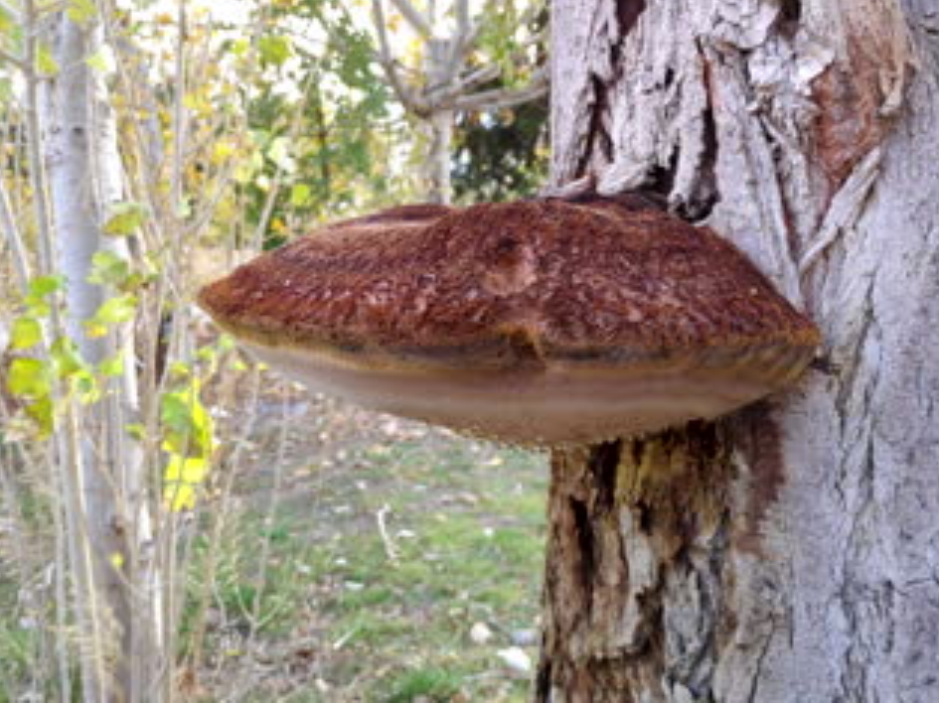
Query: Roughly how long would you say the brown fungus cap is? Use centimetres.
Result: 26.0cm
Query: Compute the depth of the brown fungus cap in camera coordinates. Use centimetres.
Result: 51.1cm
